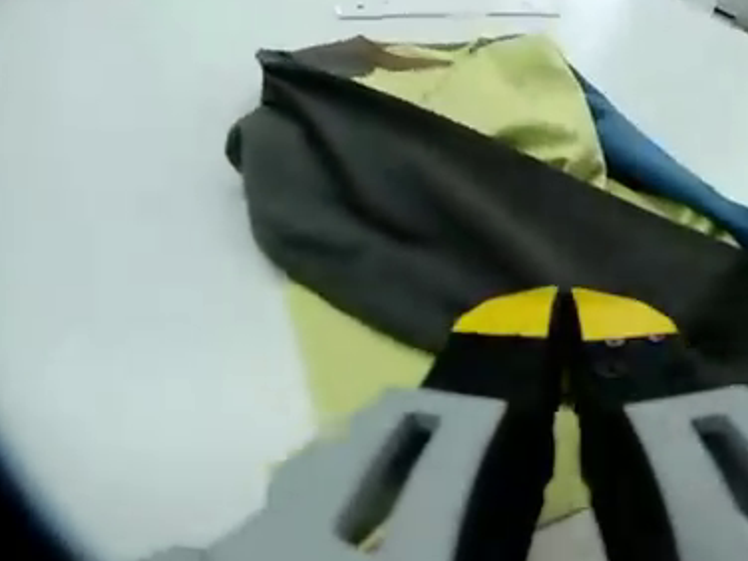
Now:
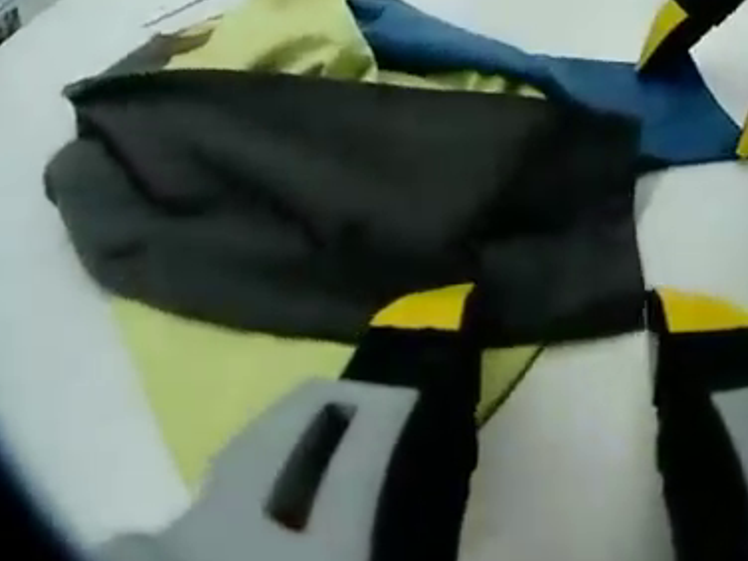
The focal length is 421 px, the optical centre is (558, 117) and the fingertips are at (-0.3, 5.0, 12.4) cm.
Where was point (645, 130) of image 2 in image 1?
out of view
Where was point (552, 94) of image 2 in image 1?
[746, 247]
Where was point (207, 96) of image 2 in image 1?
[447, 147]
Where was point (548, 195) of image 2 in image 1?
[723, 326]
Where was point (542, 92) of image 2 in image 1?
[738, 242]
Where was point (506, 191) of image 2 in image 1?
[699, 316]
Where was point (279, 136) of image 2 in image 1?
[516, 211]
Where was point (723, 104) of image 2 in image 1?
out of view
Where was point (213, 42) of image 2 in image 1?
[444, 88]
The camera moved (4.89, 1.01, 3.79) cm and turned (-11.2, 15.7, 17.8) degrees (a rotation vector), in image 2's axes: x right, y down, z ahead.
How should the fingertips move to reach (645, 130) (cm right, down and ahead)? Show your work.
Same point in image 1: out of view, so can't triangulate
Depth ≈ 20.1 cm
Right of the camera = (x − centre x) × depth / focal length = (645 − 558) × 20.1 / 421 = 4.2 cm
Down from the camera = (y − centre y) × depth / focal length = (130 − 117) × 20.1 / 421 = 0.6 cm
From the fingertips = (right, down, depth) − fingertips = (4.2, 0.6, 20.1) − (-0.3, 5.0, 12.4) = (4.5, -4.4, 7.7) cm
Between the fingers? no
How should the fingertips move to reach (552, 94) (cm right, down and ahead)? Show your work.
Same point in image 1: (746, 247)
Lens distortion: too large to triangulate
Depth ≈ 16.7 cm
Right of the camera = (x − centre x) × depth / focal length = (552 − 558) × 16.7 / 421 = -0.2 cm
Down from the camera = (y − centre y) × depth / focal length = (94 − 117) × 16.7 / 421 = -0.9 cm
From the fingertips = (right, down, depth) − fingertips = (-0.2, -0.9, 16.7) − (-0.3, 5.0, 12.4) = (0.1, -5.9, 4.3) cm
Between the fingers? no
